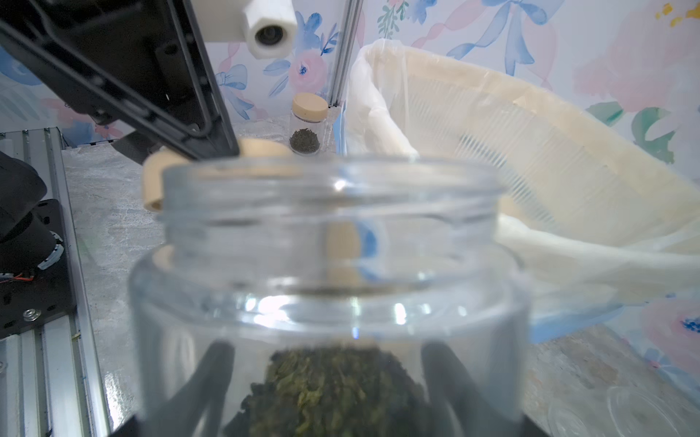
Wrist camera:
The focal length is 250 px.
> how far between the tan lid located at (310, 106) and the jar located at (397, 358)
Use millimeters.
479 mm
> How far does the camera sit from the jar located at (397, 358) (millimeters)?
281 mm
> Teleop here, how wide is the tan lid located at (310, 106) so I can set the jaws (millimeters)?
79 mm
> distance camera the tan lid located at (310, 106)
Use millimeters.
542 mm
